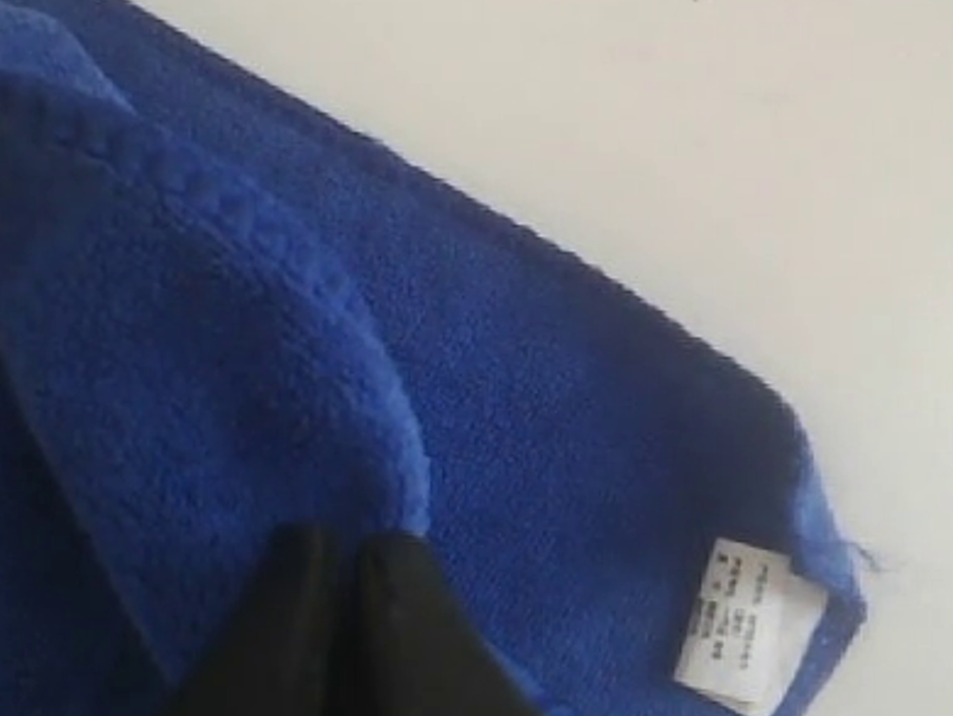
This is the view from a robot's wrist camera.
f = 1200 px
Q: need width of the white tag
Report lengths in cm. Leave out the unit.
A: 2.1
Q: Which one's nearer, the towel or the white tag?
A: towel
